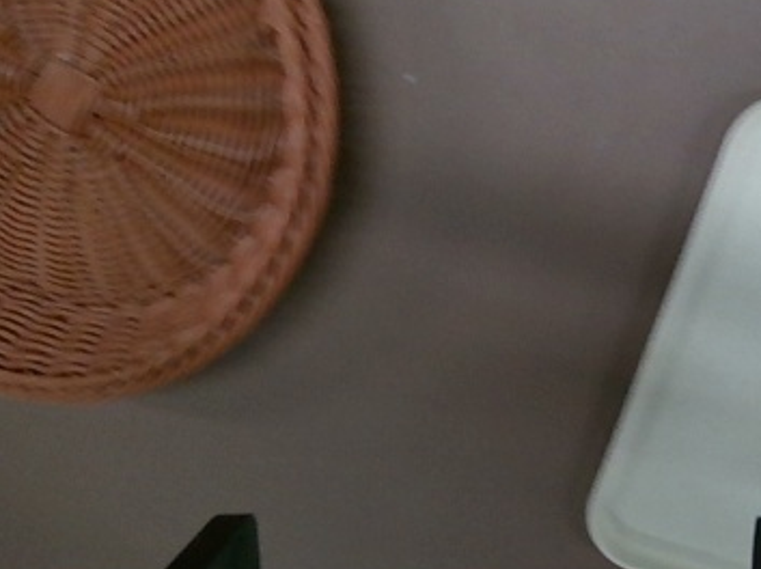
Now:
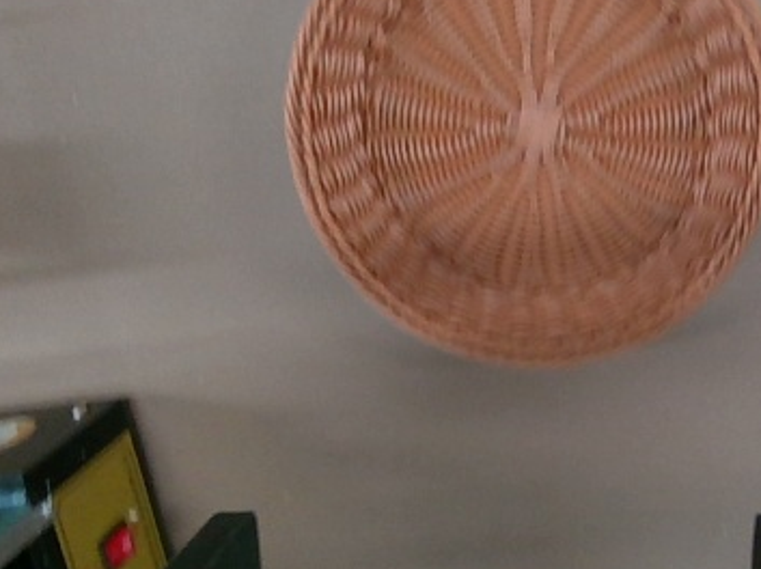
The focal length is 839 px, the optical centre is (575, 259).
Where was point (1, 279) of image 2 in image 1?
out of view
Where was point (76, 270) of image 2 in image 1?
out of view
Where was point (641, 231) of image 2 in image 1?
[156, 267]
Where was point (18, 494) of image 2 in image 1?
out of view
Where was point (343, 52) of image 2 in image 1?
out of view
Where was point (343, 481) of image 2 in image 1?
out of view
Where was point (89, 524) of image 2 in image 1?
out of view
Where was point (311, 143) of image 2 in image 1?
out of view
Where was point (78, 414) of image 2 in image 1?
out of view
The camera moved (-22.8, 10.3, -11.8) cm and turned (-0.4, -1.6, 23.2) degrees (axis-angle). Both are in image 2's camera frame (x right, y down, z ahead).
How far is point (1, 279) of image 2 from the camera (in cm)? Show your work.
Match in image 1: out of view, so can't triangulate
Depth by eye ~ 57.1 cm
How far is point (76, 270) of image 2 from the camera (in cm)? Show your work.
Match in image 1: out of view, so can't triangulate
Depth by eye ~ 56.9 cm
